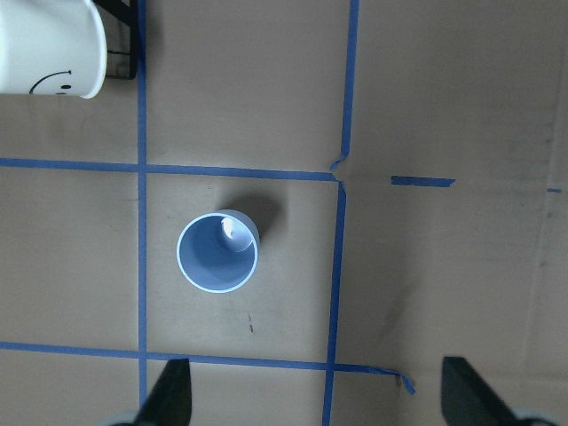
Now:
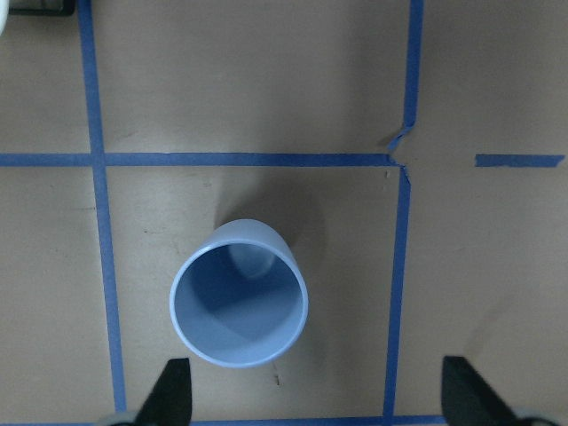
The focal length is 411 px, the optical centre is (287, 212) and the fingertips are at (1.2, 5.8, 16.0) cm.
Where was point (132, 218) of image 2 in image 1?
[160, 208]
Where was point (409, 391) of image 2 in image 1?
[347, 346]
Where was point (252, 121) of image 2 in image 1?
[241, 147]
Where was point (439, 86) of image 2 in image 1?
[365, 130]
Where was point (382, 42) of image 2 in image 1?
[327, 100]
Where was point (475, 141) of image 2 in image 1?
[390, 167]
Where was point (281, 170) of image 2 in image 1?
[259, 181]
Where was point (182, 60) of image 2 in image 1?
[198, 108]
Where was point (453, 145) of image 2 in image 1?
[375, 169]
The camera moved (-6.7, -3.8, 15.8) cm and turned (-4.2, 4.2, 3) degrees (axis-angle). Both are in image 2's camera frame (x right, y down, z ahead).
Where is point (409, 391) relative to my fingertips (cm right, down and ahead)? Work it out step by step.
Match in image 1: (347, 346)
Lens distortion: small
Corrected for the turn = (347, 346) rotated by (4.2, -4.2, -3) degrees = (322, 310)
Shift in x = 322 − 409 = -87 px
Pixels from centre = 322 − 287 = 35 px
Depth = (focal length × move right − pixels from centre × move ahead) ÷ shift = (411 × (-6.7) − 35 × 15.8) ÷ (-87) = (-2753.7 − 553) ÷ (-87) = -3306.7 ÷ (-87) = 38.0 cm
Right of the camera = (x − centre x) × depth ÷ focal length = (409 − 287) × 38.0 ÷ 411 = 11.3 cm
Down from the camera = (y − centre y) × depth ÷ focal length = (391 − 212) × 38.0 ÷ 411 = 16.5 cm
Offset = (right, down, depth) − fingertips = (11.3, 16.5, 38.0) − (1.2, 5.8, 16.0) = (10.1, 10.7, 22.0) cm
Between the fingers? no
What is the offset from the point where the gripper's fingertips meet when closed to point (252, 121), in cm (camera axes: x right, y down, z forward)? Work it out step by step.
Match in image 1: (241, 147)
Lens distortion: small
Corrected for the turn = (241, 147) rotated by (4.2, -4.2, -3) degrees = (205, 118)
Shift in x = 205 − 252 = -47 px
Pixels from centre = 205 − 287 = -82 px
Depth = (focal length × move right − pixels from centre × move ahead) ÷ shift = (411 × (-6.7) − (-82) × 15.8) ÷ (-47) = (-2753.7 − (-1295.6)) ÷ (-47) = -1458.1 ÷ (-47) = 31.0 cm
Right of the camera = (x − centre x) × depth ÷ focal length = (252 − 287) × 31.0 ÷ 411 = -2.6 cm
Down from the camera = (y − centre y) × depth ÷ focal length = (121 − 212) × 31.0 ÷ 411 = -6.9 cm
Offset = (right, down, depth) − fingertips = (-2.6, -6.9, 31.0) − (1.2, 5.8, 16.0) = (-3.8, -12.7, 15.0) cm
Between the fingers? no
